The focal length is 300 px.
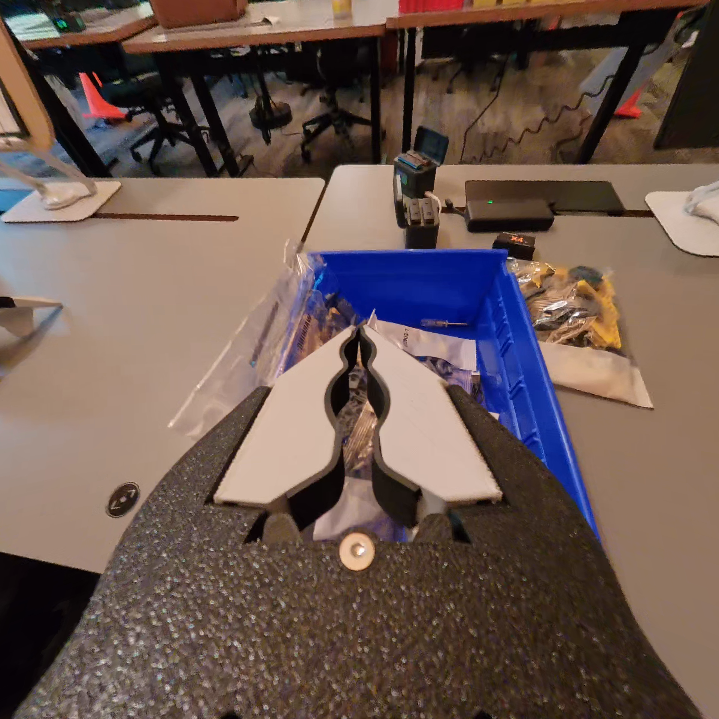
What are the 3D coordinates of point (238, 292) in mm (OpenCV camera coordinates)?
(-197, -109, 491)

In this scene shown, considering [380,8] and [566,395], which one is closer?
[566,395]

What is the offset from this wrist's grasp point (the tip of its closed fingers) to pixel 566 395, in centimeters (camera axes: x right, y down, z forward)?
(22.5, 5.4, 17.5)

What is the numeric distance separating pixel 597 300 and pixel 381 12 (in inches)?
68.57

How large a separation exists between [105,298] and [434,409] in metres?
0.627

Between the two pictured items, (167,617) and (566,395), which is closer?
(167,617)

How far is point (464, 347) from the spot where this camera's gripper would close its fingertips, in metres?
0.249

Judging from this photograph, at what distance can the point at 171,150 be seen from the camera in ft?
8.201

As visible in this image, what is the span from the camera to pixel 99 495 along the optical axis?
1.069 ft

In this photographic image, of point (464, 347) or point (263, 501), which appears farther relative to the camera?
point (464, 347)

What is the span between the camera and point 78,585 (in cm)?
59.0

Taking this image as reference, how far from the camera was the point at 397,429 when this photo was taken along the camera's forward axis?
81mm

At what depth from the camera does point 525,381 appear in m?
0.252

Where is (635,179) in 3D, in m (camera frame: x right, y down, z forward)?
(0.501, -0.326, 0.547)

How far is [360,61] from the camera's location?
1.478m

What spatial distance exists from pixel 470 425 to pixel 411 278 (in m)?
0.287

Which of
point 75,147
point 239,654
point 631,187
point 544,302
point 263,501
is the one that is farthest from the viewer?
point 75,147

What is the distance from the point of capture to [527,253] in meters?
0.435

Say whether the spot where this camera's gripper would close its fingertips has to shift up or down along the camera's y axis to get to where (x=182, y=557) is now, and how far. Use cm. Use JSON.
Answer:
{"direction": "down", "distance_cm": 5.0}

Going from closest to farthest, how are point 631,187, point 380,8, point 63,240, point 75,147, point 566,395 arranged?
point 566,395 → point 631,187 → point 63,240 → point 75,147 → point 380,8

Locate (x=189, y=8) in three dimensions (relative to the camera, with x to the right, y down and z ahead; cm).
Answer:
(-80.4, -166.2, 142.8)

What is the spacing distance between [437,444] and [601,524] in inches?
11.44

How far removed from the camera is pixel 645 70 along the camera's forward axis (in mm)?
1536

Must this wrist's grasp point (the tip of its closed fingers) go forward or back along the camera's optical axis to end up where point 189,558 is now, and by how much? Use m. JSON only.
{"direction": "back", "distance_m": 0.098}

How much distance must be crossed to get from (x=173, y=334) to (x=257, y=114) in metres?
3.055

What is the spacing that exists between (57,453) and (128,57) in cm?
223.3

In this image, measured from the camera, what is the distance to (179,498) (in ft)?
0.209
